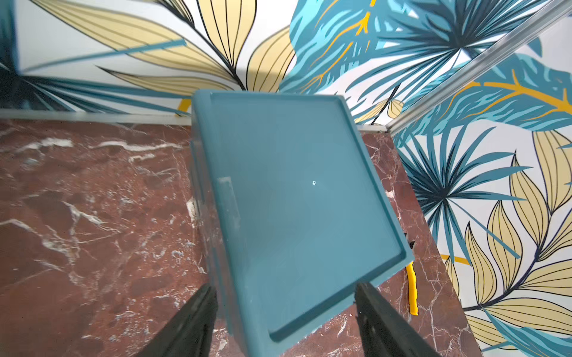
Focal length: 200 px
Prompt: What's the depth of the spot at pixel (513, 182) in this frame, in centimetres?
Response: 49.4 centimetres

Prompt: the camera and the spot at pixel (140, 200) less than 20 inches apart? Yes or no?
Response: yes

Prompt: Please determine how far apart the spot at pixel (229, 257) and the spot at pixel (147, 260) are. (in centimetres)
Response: 23.5 centimetres

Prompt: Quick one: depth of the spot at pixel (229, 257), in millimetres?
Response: 146 millimetres

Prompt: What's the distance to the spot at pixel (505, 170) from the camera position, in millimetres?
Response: 506 millimetres

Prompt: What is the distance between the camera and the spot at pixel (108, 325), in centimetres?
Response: 26.0 centimetres

